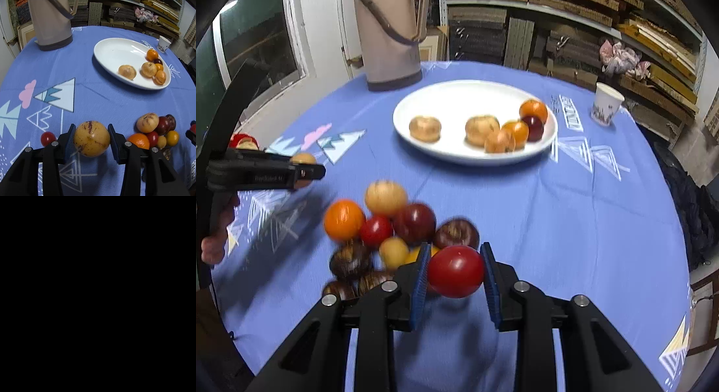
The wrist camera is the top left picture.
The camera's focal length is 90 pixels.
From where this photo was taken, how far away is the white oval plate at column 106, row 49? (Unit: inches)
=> Depth: 11 in.
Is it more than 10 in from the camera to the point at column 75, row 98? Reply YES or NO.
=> NO
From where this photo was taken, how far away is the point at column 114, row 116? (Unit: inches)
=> Around 7 in.
